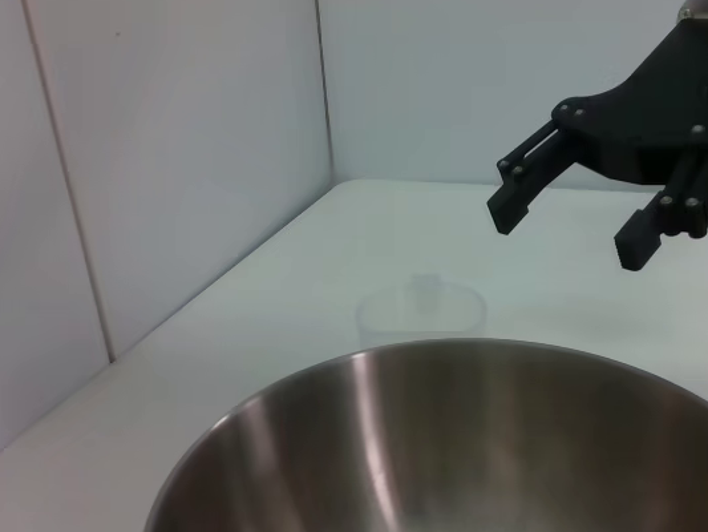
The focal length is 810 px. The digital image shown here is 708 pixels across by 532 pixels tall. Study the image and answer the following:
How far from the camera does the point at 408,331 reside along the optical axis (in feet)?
1.860

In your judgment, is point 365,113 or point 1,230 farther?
point 365,113

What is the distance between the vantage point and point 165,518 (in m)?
0.291

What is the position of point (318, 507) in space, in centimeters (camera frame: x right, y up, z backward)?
(-1.6, -10.8, -36.2)

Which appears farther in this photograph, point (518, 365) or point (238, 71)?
point (238, 71)

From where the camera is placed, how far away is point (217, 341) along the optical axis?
1.890ft

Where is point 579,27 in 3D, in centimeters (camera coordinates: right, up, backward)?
(20.6, 21.8, -74.7)

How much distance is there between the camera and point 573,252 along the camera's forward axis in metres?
0.672

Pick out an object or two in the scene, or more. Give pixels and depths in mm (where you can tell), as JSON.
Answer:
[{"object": "clear grain cup", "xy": [421, 310]}, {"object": "bowl", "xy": [380, 410], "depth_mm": 376}]

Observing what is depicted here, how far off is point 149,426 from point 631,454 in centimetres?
28.0

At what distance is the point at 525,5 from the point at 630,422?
51.4 cm

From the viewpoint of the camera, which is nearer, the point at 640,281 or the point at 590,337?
the point at 590,337

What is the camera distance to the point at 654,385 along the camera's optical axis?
0.336m

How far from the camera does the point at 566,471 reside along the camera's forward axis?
0.363 m

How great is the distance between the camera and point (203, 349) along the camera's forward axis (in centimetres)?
56.7

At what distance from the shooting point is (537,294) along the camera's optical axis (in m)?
0.606

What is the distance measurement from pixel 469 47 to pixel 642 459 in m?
0.535

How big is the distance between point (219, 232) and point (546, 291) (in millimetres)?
270
